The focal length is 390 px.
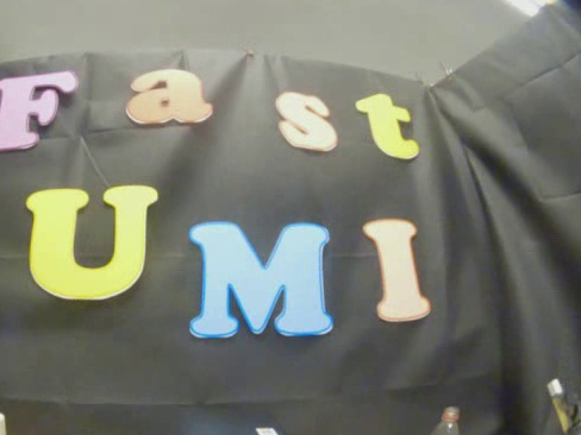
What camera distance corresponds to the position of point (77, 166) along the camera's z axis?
35.52 inches

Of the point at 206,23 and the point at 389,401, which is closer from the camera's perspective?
the point at 389,401

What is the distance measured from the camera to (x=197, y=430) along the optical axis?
0.52 m

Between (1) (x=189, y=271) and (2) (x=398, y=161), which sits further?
(2) (x=398, y=161)

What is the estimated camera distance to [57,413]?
0.66 metres

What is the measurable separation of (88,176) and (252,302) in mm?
569

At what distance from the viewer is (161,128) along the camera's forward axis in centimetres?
102.0

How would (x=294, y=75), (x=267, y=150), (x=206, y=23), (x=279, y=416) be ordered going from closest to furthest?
1. (x=279, y=416)
2. (x=267, y=150)
3. (x=294, y=75)
4. (x=206, y=23)

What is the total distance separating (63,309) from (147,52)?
3.234 feet

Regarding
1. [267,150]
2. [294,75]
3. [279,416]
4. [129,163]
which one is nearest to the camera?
[279,416]

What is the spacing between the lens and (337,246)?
1.04 meters

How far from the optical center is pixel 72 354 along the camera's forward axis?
723 mm

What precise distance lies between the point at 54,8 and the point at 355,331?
251.9cm

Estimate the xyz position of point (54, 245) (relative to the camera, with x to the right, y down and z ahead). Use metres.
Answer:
(-0.571, 0.065, 0.797)

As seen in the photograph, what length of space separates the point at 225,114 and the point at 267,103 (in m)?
0.15

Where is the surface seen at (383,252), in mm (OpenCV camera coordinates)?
(276, 98, 1082)

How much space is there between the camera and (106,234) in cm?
86.2

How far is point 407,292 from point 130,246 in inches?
30.63

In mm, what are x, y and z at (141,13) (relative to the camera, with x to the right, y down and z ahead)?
(-738, -1543, 2033)

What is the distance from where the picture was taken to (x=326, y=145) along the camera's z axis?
3.862 feet

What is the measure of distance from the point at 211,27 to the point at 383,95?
1.47 meters

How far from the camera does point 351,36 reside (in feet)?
7.77

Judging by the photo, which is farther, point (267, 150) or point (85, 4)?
point (85, 4)
